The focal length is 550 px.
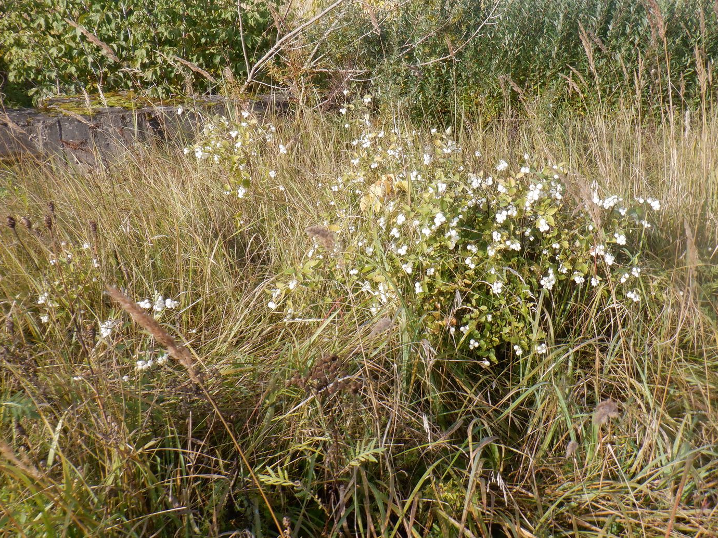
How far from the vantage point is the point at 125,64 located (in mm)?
4074

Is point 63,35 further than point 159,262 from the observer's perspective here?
Yes

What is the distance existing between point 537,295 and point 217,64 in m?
3.56

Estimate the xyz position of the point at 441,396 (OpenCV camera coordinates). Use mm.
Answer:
(286, 443, 1922)

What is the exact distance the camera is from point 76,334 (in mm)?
1605

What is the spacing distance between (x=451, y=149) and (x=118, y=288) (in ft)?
5.07

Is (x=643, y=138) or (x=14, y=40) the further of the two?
(x=14, y=40)

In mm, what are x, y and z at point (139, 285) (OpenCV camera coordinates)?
(-954, 72, 2402)

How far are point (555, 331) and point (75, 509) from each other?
1.67m

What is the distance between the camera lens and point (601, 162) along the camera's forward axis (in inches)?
114

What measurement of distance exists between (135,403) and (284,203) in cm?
143

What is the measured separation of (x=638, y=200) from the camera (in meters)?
2.17

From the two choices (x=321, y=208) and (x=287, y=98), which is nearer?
(x=321, y=208)

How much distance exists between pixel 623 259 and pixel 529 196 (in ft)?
1.97

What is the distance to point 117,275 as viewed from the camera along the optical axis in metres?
2.38

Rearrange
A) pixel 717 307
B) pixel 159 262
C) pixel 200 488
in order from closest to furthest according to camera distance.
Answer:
pixel 200 488
pixel 717 307
pixel 159 262

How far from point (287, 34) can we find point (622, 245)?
8.79ft

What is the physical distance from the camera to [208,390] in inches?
67.5

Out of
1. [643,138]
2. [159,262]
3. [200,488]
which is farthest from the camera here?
[643,138]

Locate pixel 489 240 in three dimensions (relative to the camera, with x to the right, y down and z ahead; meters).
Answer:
(0.50, -0.11, 2.11)

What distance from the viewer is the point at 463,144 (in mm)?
3439

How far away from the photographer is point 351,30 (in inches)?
195

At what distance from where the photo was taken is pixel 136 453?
1.41 m
